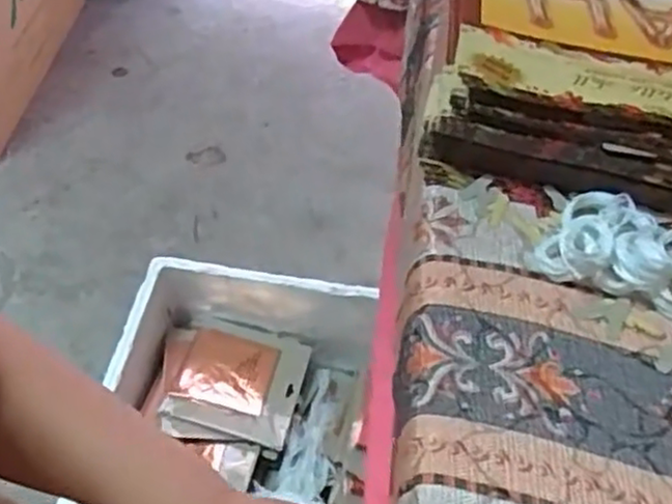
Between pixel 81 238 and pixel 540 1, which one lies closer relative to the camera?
pixel 540 1

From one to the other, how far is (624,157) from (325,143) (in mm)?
1079

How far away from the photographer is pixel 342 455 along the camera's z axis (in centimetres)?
91.9

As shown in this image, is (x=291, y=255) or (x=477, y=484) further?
(x=291, y=255)

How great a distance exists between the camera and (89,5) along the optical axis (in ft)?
5.371

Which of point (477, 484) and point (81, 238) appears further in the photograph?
point (81, 238)

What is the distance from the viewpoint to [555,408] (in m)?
0.373

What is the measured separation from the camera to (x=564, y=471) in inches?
13.97

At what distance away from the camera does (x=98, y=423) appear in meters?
0.377

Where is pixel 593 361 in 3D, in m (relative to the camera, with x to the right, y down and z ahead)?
(0.123, 0.052, 0.392)

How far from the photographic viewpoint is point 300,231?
4.402 feet

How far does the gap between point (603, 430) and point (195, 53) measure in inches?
54.09

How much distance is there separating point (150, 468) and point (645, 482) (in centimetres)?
23.4

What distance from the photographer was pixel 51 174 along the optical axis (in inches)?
55.62

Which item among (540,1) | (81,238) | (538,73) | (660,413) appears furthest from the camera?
(81,238)

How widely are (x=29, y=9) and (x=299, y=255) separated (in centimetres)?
77.3

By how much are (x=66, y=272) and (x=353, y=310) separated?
614 millimetres

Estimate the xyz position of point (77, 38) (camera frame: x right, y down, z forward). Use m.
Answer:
(-0.624, -0.513, 1.580)

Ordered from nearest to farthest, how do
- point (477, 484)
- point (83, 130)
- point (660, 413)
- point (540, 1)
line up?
point (477, 484) → point (660, 413) → point (540, 1) → point (83, 130)

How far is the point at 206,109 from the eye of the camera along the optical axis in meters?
1.525

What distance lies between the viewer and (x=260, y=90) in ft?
5.157

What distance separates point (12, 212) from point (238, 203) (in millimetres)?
467

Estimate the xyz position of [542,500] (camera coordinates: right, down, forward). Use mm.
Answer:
(85, 107, 345)
